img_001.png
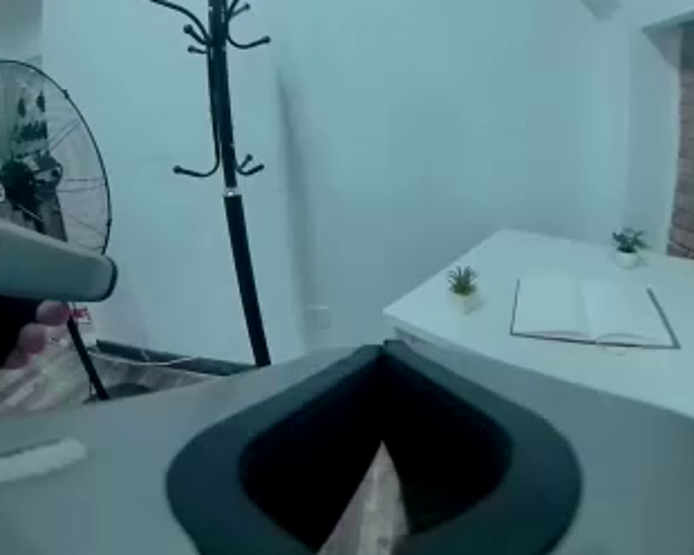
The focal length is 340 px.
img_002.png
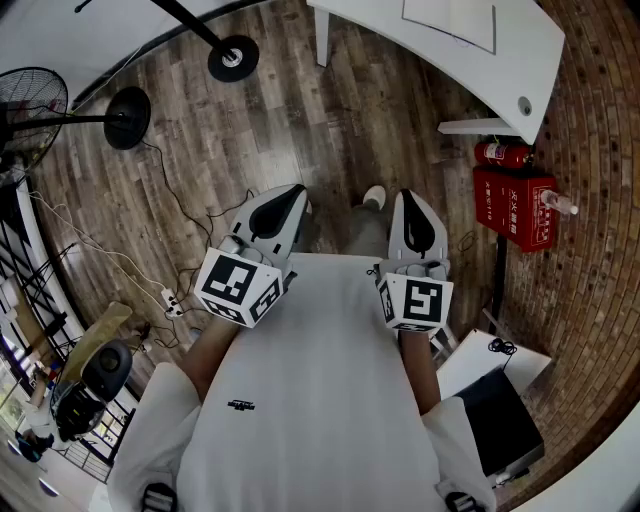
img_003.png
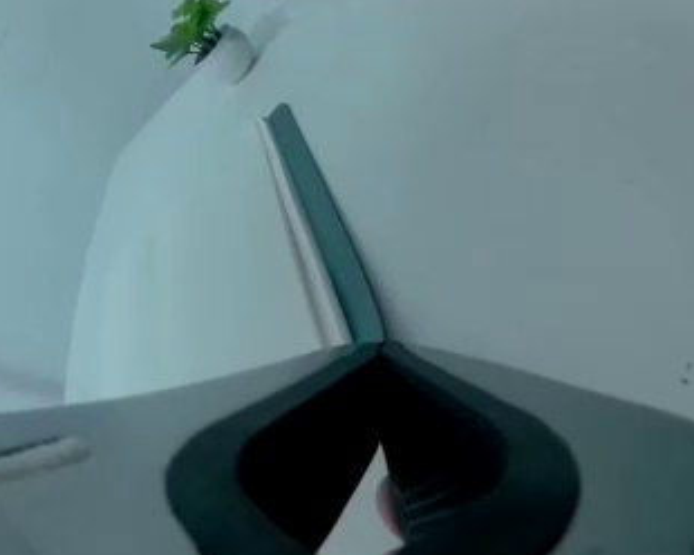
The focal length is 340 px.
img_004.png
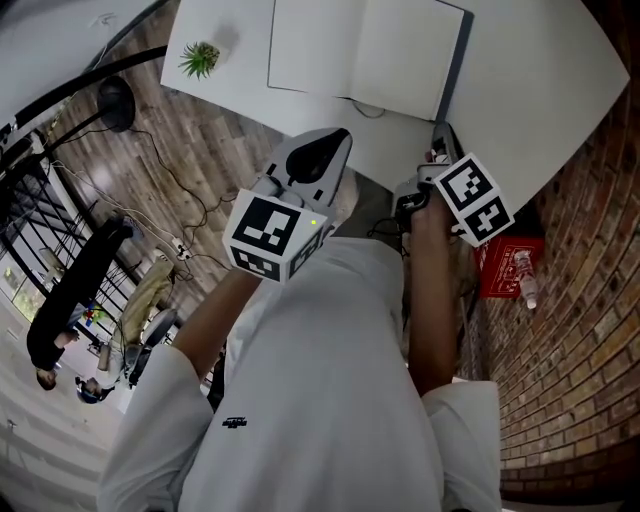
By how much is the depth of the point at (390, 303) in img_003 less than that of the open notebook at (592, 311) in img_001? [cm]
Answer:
43.7 centimetres
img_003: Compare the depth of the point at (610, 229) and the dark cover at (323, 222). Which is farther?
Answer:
The dark cover at (323, 222)
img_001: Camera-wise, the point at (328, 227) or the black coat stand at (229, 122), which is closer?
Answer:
The black coat stand at (229, 122)
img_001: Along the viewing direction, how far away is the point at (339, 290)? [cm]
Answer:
135.1 centimetres
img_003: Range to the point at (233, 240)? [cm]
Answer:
22.3 centimetres
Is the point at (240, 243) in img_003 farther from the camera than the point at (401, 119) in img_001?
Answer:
No
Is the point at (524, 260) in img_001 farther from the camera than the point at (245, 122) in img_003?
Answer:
Yes
